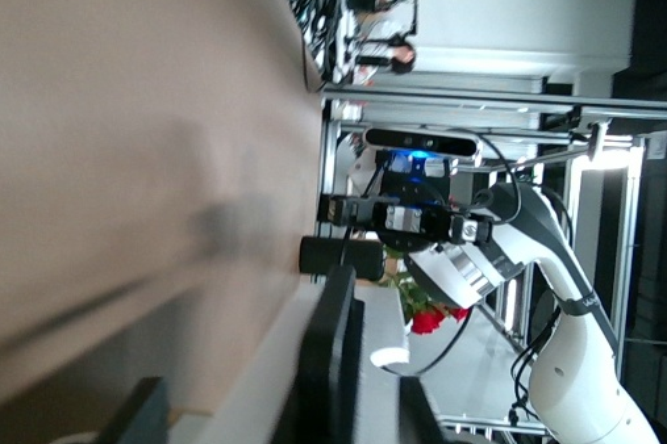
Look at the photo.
In the plane at right angles to the fingers, the tool must move to align with the handle near (328, 377) by 1.4 cm to the right and 1.2 cm up.
